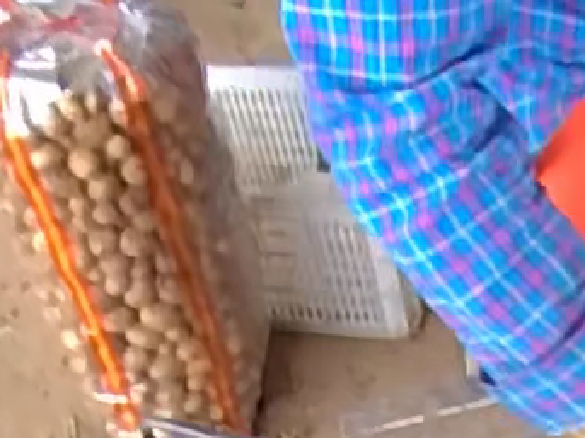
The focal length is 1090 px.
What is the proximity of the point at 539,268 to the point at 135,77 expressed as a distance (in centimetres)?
88.9

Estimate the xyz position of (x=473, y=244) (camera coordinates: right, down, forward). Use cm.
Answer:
(8.8, 1.2, 52.5)

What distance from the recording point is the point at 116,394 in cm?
162.1

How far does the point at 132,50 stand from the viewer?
1367 millimetres

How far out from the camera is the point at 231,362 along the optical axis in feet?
5.42

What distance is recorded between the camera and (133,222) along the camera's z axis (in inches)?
56.65

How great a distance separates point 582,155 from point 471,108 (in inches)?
5.63

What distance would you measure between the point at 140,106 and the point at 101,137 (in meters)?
0.06

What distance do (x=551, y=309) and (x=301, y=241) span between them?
1.24m

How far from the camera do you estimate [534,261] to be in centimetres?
52.6

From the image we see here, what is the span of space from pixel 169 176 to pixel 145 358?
0.963 feet

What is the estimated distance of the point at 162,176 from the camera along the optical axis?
1436 mm

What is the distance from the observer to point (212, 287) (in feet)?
5.13

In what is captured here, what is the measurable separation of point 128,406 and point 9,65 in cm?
54.0

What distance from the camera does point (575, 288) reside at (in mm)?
522

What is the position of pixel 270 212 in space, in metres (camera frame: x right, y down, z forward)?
(-0.031, -0.009, 1.746)

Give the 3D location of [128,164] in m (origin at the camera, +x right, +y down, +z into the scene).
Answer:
(-0.197, -0.065, 1.394)

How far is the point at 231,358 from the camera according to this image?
1.65 m
